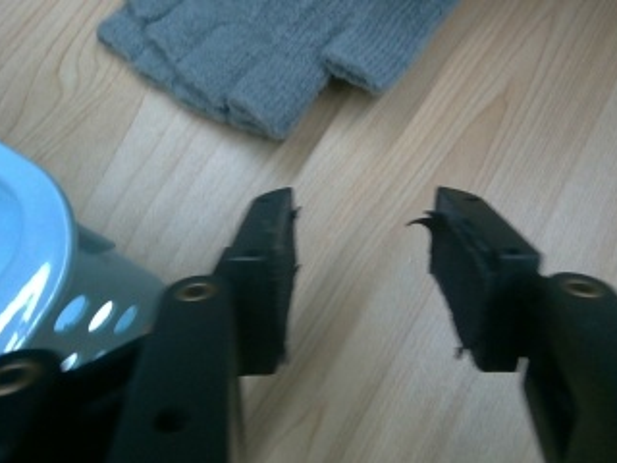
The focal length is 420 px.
Prompt: Please tell me the depth of pixel column 253, row 294 as seen from the camera. In inches, please. No need to be exact.
Response: Estimated at 3 in.

Prompt: which one is more distant pixel column 511, row 435 or pixel column 101, row 301
Response: Pixel column 511, row 435, it's more distant.

Prompt: What is the direct line distance between pixel column 101, row 301 and pixel column 511, row 435 in inches? No need to be exact.
Response: It's about 5 in.

Prompt: depth from camera for pixel column 402, row 22
In inches, please. No need to be exact.
Response: It's 6 in away.

Prompt: From this vantage point, how far off is pixel column 492, row 124 in inches? No need to be exact.
Response: Maybe 7 in.

Prompt: For this image, determine the depth of pixel column 415, row 330. In inches, please. No need to be exact.
Response: Approximately 6 in.

